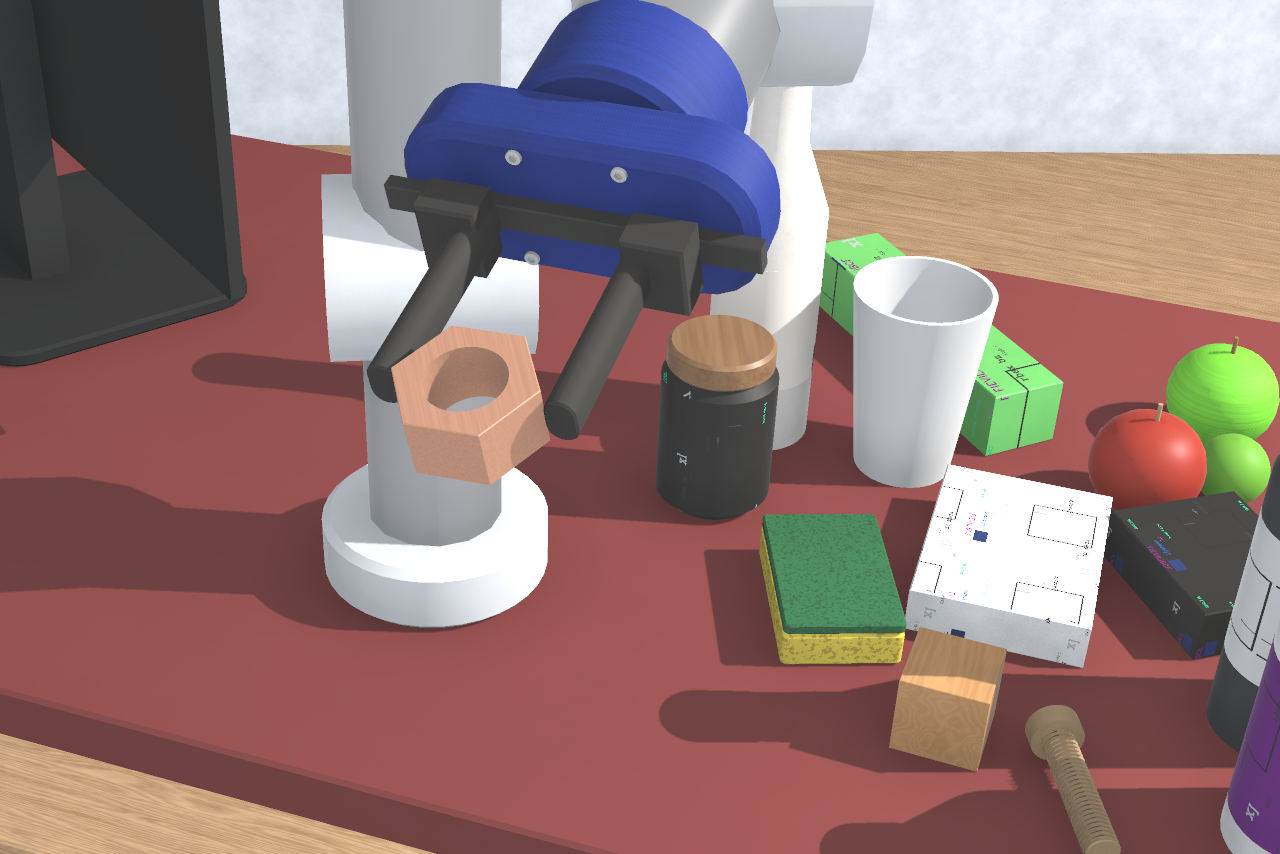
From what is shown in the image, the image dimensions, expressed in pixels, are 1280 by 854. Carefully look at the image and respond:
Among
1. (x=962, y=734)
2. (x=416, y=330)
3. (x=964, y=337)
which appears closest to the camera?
(x=416, y=330)

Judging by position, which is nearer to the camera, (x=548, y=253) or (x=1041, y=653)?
(x=548, y=253)

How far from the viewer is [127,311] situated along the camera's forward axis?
43.77 inches

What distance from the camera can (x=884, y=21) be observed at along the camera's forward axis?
128.32 inches

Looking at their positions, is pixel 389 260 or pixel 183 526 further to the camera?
pixel 183 526

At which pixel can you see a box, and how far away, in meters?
(1011, 565), 0.905 meters

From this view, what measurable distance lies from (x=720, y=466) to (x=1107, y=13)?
8.479ft

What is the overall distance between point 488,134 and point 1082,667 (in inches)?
18.49

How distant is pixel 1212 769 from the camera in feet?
2.706

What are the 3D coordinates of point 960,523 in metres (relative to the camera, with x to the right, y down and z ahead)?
(0.165, 0.050, 0.934)

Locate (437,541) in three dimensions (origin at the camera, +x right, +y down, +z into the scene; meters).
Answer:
(-0.098, 0.056, 0.882)

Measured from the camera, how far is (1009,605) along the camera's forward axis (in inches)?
34.58

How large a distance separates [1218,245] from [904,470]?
2.315 meters

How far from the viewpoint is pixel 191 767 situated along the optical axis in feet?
2.696

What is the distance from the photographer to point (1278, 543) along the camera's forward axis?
78.0 centimetres

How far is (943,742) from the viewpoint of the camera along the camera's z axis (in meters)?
0.815

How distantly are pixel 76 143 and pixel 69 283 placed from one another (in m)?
0.105

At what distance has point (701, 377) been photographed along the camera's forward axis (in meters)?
0.921
